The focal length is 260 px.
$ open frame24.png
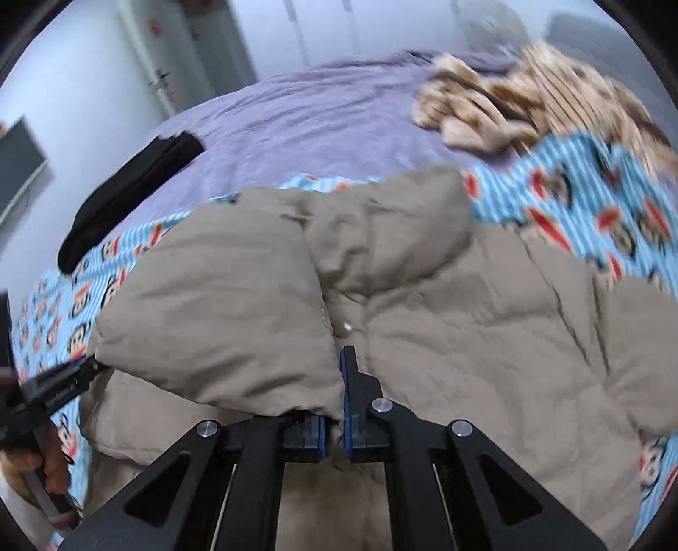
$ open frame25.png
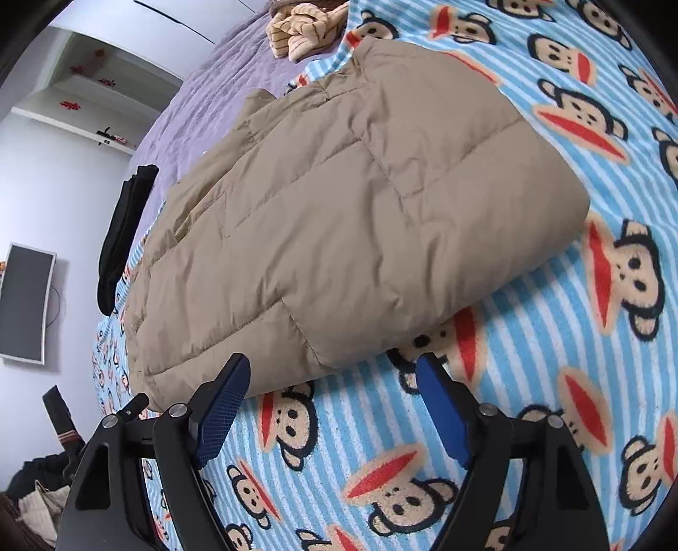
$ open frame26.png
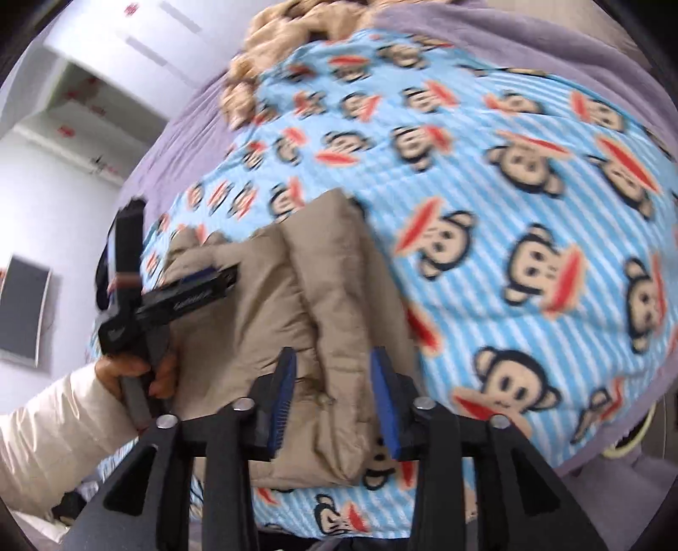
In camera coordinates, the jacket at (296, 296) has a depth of 21 centimetres.
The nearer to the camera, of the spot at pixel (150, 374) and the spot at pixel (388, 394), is the spot at pixel (388, 394).
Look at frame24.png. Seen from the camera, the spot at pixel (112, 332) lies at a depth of 7 centimetres.
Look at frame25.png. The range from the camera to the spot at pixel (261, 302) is 14 centimetres.
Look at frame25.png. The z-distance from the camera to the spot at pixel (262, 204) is 16 centimetres.
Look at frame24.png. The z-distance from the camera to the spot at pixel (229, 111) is 69 centimetres.
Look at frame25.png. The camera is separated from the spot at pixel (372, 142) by 13 centimetres.
